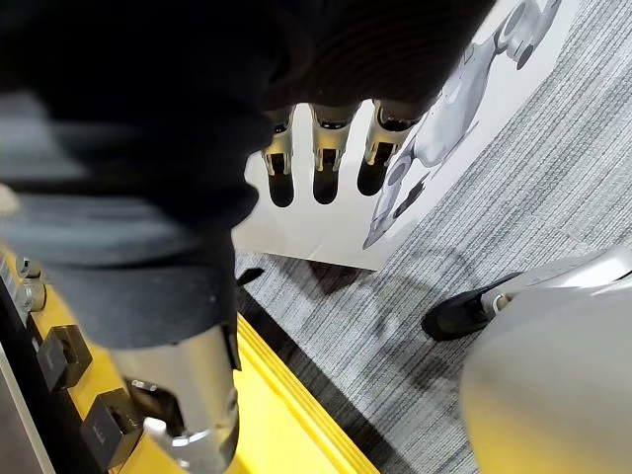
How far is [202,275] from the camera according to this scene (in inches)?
2.43

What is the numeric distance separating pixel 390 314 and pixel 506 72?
426mm

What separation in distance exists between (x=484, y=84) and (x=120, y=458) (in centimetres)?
83.6

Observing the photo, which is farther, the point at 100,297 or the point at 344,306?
the point at 344,306

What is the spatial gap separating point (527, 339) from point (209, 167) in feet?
0.655

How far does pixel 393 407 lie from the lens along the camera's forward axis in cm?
59.2

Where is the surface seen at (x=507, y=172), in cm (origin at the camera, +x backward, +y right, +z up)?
(-51.8, 34.6, 13.5)

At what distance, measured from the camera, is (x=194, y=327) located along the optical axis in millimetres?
65

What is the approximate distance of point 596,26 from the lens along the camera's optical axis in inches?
18.24

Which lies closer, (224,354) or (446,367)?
(224,354)

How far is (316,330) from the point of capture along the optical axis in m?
0.663

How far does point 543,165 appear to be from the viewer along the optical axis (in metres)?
0.496

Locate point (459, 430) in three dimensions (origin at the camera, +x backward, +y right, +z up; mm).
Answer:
(-543, 276, -329)

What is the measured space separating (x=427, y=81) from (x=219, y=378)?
9.3 cm

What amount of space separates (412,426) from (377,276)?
11.61 inches

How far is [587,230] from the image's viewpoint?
471 mm

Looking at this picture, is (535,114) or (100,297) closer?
(100,297)

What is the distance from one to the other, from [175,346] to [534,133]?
639 mm

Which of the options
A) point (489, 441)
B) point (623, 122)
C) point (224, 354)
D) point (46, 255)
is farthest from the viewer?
point (623, 122)

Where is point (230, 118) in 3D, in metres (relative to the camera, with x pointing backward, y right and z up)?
(-0.050, -0.013, 0.022)

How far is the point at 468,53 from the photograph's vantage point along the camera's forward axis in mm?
256

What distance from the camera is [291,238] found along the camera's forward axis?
279mm

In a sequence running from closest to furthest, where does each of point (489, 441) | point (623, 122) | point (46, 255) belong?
point (46, 255) → point (489, 441) → point (623, 122)
